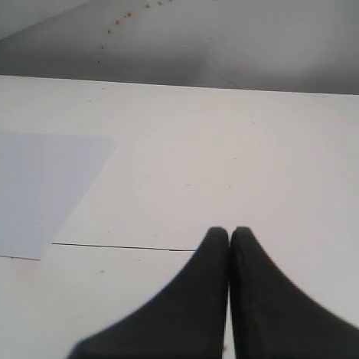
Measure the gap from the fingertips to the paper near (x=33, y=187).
36.5 cm
